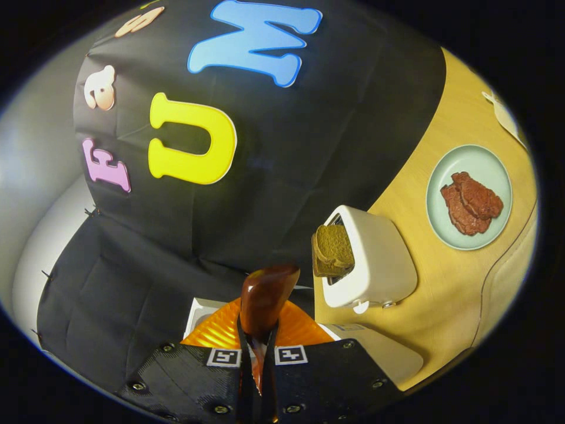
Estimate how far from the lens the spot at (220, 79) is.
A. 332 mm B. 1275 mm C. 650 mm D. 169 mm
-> A
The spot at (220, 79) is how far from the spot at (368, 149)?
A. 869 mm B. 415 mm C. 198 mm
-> B
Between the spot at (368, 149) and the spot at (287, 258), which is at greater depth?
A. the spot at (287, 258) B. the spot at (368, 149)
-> A
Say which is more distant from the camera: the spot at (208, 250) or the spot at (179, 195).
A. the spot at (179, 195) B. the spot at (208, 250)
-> B
